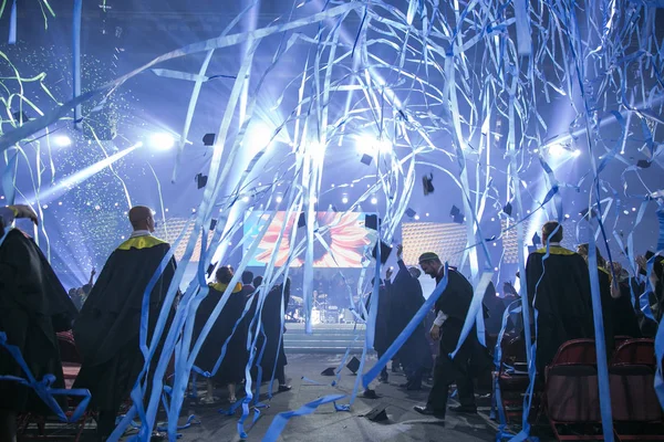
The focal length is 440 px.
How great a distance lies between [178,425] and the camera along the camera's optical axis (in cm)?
394

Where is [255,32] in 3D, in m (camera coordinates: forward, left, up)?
(1.46, 0.26, 0.63)

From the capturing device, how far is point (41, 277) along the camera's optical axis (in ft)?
8.41

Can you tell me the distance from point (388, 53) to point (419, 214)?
9127mm

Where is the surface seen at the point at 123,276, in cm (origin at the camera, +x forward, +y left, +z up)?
(309, 148, -40)

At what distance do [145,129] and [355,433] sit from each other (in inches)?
470

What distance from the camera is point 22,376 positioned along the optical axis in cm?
238

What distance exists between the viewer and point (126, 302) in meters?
2.97

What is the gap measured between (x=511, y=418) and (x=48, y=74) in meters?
10.2

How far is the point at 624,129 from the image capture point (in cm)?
164

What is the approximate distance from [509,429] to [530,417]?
0.88ft

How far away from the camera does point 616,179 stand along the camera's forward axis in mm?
15750

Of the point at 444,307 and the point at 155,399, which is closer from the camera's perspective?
the point at 155,399

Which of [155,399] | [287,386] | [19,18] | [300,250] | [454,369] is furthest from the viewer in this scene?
[19,18]

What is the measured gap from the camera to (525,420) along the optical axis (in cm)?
167

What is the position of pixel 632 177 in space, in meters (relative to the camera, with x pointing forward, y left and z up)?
(15.80, -10.90, 1.59)

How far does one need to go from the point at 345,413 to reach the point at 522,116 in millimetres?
3401

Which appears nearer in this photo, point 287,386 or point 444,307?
point 444,307

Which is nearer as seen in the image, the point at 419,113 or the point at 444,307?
the point at 419,113

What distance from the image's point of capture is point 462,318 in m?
4.29

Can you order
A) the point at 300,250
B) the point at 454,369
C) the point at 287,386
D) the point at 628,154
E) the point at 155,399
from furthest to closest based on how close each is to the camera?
the point at 628,154 → the point at 287,386 → the point at 454,369 → the point at 300,250 → the point at 155,399

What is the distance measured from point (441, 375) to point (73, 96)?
12.6 feet

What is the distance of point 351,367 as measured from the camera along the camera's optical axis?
5.10 m
